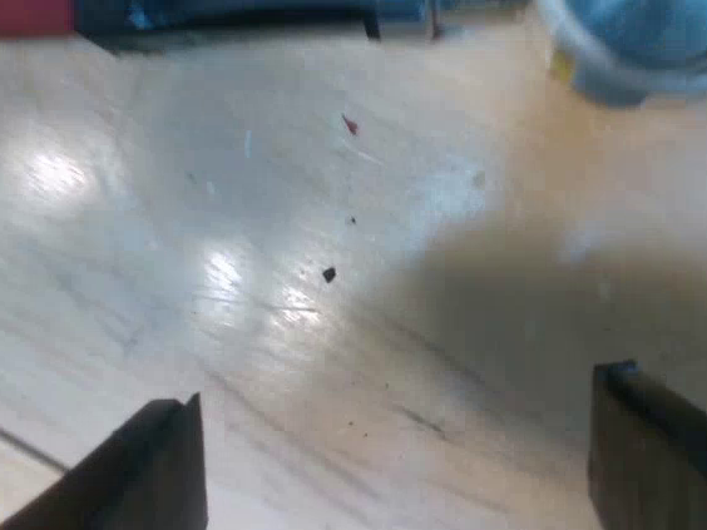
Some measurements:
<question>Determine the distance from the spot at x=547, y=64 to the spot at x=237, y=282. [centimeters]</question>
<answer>9.7 cm</answer>
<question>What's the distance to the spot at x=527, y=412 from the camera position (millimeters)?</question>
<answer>197 mm</answer>
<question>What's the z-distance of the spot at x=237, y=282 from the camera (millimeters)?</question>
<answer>208 mm</answer>
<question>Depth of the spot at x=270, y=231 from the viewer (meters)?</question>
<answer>0.204 m</answer>
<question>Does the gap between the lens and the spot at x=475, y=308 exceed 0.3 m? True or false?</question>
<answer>False</answer>
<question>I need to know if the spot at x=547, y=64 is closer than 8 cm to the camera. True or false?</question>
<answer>False</answer>
